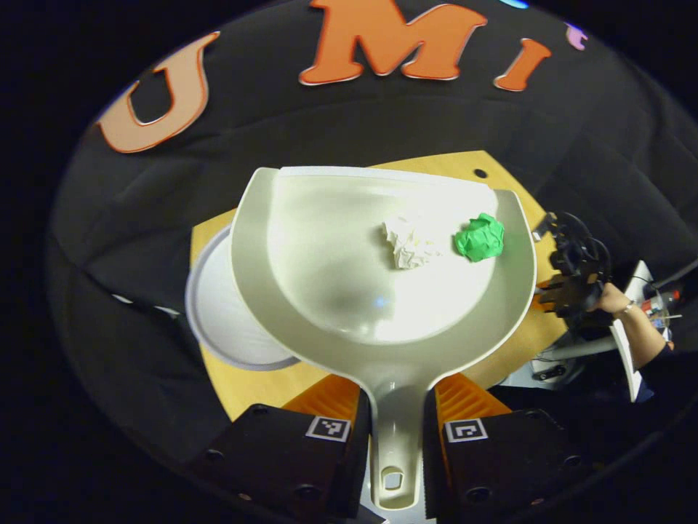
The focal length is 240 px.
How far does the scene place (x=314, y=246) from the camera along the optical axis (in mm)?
167

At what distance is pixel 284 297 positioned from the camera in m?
0.154

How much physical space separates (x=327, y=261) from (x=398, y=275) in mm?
52

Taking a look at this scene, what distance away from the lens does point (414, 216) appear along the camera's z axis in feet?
0.534

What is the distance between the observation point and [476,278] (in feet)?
0.495

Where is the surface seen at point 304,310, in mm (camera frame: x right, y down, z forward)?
(-32, 37, 154)

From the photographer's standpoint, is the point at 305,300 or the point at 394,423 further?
the point at 305,300

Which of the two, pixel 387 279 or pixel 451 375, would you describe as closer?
pixel 451 375

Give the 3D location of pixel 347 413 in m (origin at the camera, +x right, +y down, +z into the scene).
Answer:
(-0.004, 0.073, 0.079)

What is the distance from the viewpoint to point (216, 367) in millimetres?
422

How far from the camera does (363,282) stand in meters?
0.159

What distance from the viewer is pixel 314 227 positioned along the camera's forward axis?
169 mm

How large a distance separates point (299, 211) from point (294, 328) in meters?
0.096

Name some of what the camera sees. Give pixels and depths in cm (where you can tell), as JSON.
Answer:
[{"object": "garbage bin", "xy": [224, 306]}, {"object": "crumpled white paper ball", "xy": [411, 242]}, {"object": "dustpan", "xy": [366, 291], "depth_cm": 15.7}, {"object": "crumpled green paper ball", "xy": [480, 237], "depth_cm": 14.4}, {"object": "desk", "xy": [257, 386], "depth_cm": 40.7}]

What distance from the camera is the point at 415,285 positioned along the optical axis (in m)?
0.155

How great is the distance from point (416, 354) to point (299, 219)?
0.135 metres

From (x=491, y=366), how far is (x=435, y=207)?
47.3 cm
